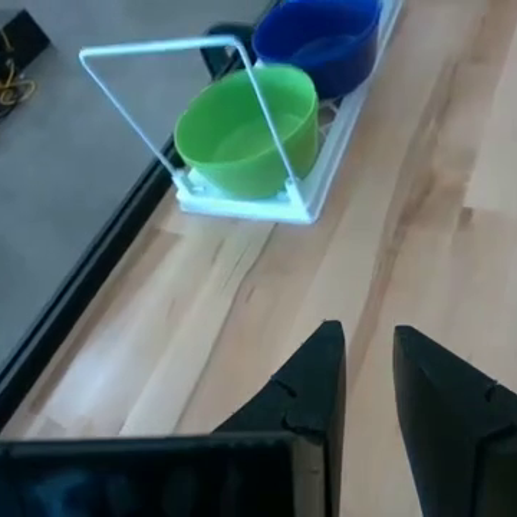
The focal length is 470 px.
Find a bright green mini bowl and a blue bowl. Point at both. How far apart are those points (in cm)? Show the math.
Bright green mini bowl: pixel (226, 144), depth ~ 43.1 cm
Blue bowl: pixel (315, 35), depth ~ 47.9 cm
Offset across the image ~ 14.9 cm
Depth offset = 47.9 - 43.1 = 4.8 cm
Straight-line distance = sqrt(offset across the image**2 + depth offset**2) = sqrt(14.9**2 + 4.8**2) = 15.7 cm
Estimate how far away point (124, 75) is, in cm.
242.8
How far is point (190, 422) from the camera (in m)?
0.304
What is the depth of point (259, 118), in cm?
43.9
